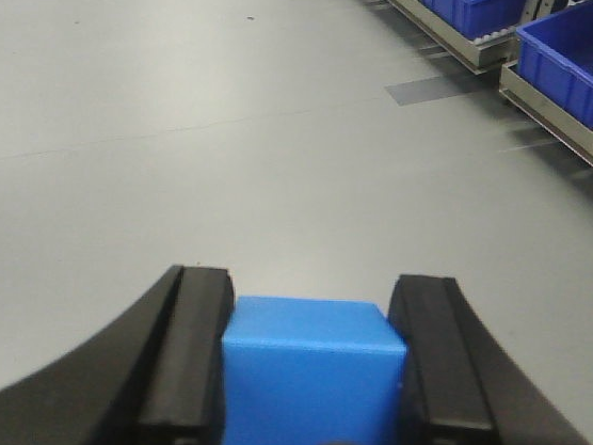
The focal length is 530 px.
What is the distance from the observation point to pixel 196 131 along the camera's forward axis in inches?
68.07

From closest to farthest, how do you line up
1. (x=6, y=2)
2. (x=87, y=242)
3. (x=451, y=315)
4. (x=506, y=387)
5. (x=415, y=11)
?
(x=506, y=387)
(x=451, y=315)
(x=87, y=242)
(x=415, y=11)
(x=6, y=2)

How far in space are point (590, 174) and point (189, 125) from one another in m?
1.270

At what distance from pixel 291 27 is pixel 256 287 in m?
1.397

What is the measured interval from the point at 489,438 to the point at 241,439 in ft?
0.175

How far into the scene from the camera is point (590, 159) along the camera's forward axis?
1.460m

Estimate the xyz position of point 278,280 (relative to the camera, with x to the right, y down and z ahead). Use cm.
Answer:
(-4.3, 14.2, 131.8)

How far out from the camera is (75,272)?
131.5cm

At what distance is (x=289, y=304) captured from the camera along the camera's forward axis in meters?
0.123

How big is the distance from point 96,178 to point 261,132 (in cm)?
53.1

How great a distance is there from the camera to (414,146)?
1.699 meters

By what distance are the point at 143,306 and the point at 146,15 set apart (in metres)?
2.472

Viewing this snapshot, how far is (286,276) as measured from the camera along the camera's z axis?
1324mm

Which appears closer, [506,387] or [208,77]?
[506,387]

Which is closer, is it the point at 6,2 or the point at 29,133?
the point at 29,133

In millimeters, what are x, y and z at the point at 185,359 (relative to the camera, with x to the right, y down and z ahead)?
(-19, 23, 93)

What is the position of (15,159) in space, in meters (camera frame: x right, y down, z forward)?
(-0.847, -0.191, 1.604)

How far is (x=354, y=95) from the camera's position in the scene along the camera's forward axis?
6.242 ft

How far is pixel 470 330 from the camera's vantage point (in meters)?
0.103

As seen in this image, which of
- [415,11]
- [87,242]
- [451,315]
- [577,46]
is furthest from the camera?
[415,11]

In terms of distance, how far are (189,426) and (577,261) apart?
1.496 meters

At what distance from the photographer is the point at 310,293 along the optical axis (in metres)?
1.293

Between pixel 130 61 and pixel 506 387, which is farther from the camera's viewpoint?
pixel 130 61
